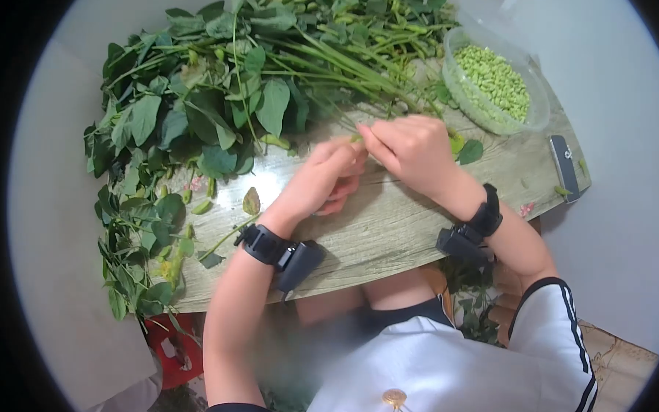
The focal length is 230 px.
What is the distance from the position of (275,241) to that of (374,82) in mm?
236

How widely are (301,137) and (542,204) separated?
437 mm

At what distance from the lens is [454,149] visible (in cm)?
30.0

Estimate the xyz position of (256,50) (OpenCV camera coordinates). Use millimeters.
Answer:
(-107, -214, 246)

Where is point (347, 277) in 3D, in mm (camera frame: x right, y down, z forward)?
(23, 94, 284)

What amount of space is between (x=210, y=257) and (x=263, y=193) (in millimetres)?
130

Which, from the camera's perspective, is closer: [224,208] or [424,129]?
[424,129]

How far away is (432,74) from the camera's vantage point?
12.43 inches

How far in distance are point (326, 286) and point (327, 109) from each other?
0.24 m

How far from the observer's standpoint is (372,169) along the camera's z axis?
0.30 meters

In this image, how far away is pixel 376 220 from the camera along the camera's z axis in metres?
0.29

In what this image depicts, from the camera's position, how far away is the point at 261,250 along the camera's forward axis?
238mm

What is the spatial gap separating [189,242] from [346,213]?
25.2 cm

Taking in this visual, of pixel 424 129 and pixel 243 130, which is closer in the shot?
pixel 424 129

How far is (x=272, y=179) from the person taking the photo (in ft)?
1.04

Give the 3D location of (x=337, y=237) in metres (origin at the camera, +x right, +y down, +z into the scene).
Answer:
(0.011, 0.042, 0.294)

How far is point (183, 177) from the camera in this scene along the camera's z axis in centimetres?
33.1

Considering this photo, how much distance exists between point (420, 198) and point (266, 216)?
203 mm

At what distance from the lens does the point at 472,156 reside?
297 millimetres

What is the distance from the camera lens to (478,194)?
219 mm
